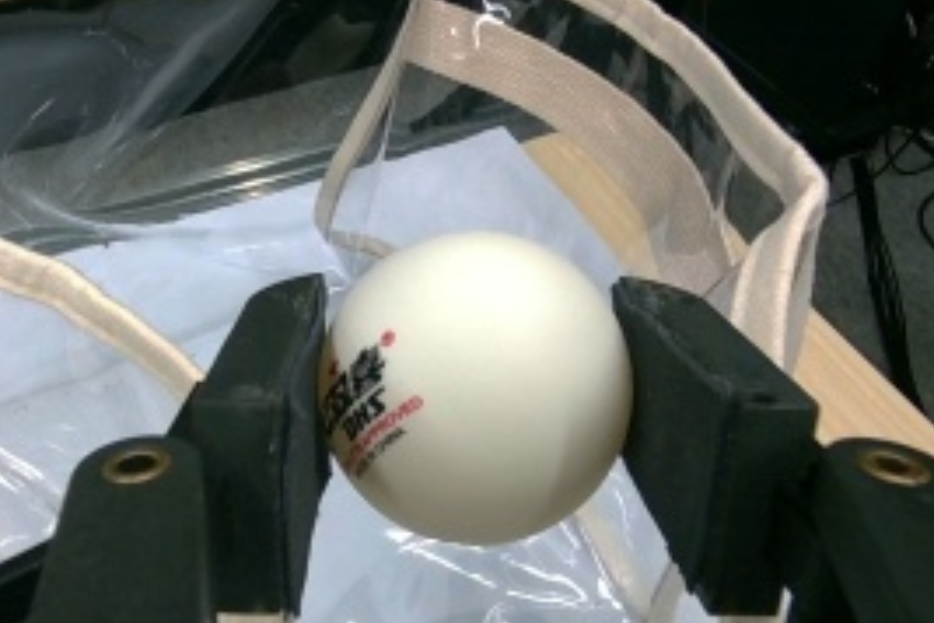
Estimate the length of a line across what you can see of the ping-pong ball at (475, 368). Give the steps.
True size ≈ 3.8 cm
Opposite edges: (475, 232), (475, 544)
Size in pixels = 544 - 232 = 312 px
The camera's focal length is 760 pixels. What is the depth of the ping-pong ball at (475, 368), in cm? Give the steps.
Depth = focal length · true size / size in pixels = 760 · 3.8 / 312 = 9.3 cm
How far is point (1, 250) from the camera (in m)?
0.148
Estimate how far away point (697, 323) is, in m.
0.088
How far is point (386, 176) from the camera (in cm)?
43.5
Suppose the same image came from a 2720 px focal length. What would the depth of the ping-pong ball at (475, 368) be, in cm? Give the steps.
Depth = focal length · true size / size in pixels = 2720 · 3.8 / 312 = 33.1 cm
